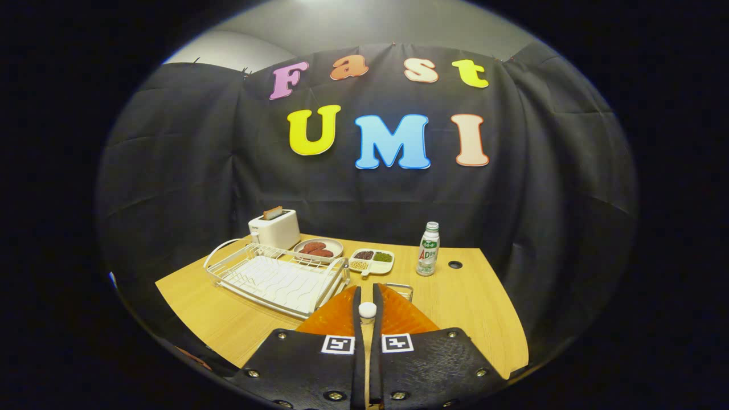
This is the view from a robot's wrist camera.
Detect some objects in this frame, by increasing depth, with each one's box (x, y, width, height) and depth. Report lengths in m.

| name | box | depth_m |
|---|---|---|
| white dish rack | [204, 239, 146, 80] | 0.494 |
| white bottle | [416, 222, 24, 54] | 0.536 |
| white divided plate | [349, 248, 46, 26] | 0.610 |
| white toaster | [248, 210, 53, 39] | 0.687 |
| colorful foam letter | [451, 114, 38, 53] | 0.741 |
| white divided plate | [292, 237, 51, 24] | 0.768 |
| colorful foam letter | [355, 114, 75, 55] | 0.781 |
| colorful foam letter | [287, 105, 54, 50] | 0.872 |

